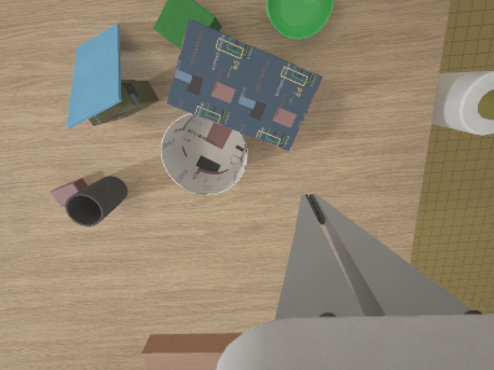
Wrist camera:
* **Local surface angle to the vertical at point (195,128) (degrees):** 89
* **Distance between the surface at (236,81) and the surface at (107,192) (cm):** 28.7
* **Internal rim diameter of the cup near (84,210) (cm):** 4.7
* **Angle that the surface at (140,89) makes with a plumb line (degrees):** 0
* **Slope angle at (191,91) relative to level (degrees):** 0
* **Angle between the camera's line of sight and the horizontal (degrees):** 66
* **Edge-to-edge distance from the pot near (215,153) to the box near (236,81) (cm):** 0.9
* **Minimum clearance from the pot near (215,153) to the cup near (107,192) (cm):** 11.3
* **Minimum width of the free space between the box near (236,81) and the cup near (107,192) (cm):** 20.3
